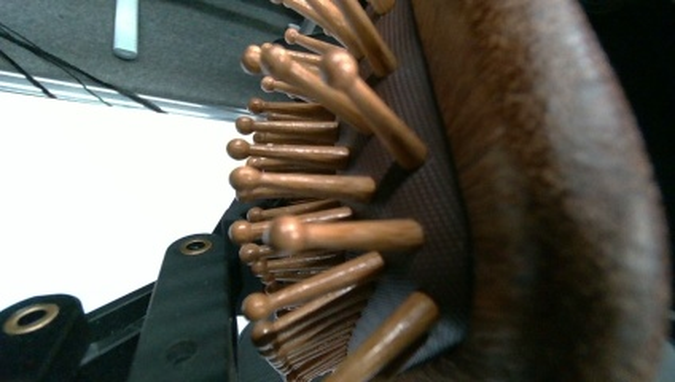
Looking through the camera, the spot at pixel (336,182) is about 7.6 centimeters away.
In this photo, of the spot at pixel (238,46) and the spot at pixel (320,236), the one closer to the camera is the spot at pixel (320,236).
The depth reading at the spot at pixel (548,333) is 4.7 centimeters.
